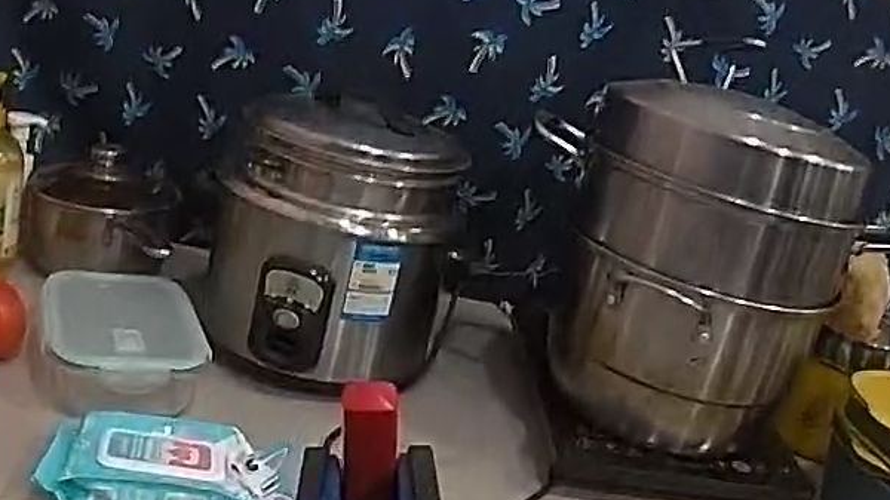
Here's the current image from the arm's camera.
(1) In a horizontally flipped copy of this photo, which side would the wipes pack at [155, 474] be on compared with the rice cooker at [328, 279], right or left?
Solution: right
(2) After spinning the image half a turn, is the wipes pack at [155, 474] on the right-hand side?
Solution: yes
